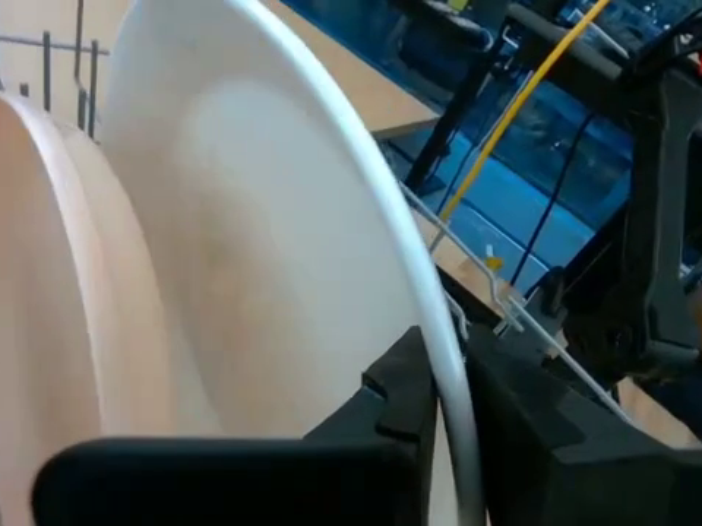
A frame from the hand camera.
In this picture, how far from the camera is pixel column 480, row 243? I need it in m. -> 2.293m
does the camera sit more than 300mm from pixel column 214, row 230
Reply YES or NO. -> NO
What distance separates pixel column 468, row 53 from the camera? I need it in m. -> 1.560m
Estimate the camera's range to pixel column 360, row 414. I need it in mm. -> 65mm
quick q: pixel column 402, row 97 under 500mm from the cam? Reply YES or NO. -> NO
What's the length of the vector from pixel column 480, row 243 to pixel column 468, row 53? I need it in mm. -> 982mm
